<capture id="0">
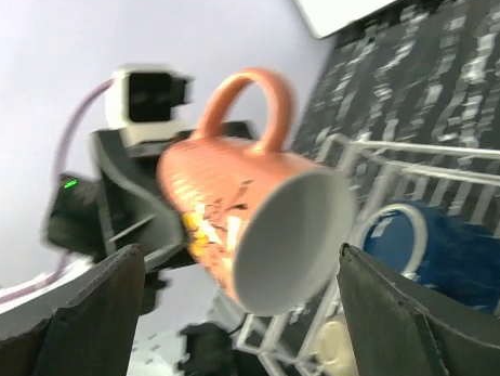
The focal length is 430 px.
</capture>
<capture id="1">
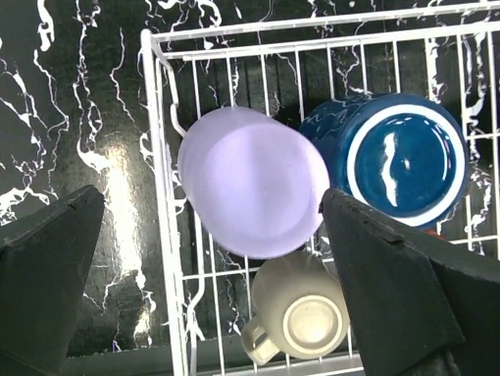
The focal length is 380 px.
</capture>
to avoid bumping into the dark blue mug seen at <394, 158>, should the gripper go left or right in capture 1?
Left.
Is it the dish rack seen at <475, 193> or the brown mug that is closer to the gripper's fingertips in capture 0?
The brown mug.
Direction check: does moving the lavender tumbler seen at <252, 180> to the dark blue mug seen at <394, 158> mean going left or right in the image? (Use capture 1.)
Right.
